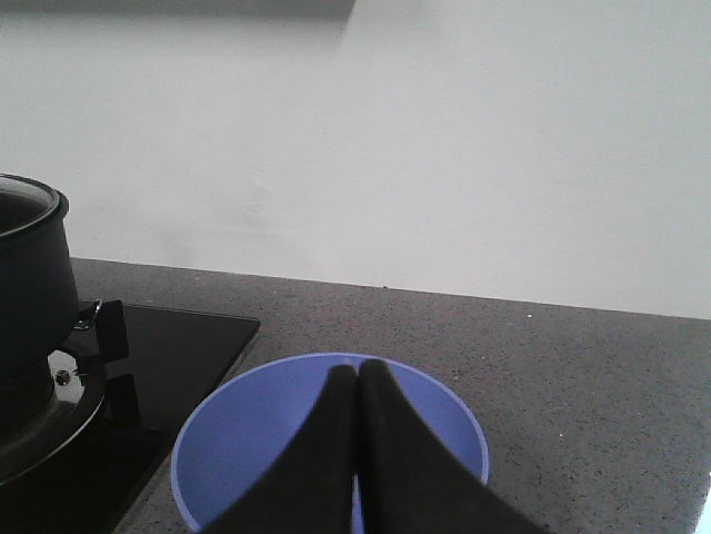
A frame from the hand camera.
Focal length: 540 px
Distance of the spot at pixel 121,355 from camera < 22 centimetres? nope
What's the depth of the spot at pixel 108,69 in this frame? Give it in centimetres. 54.2
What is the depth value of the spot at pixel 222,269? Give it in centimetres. 61.3
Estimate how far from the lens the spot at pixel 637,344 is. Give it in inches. 19.1
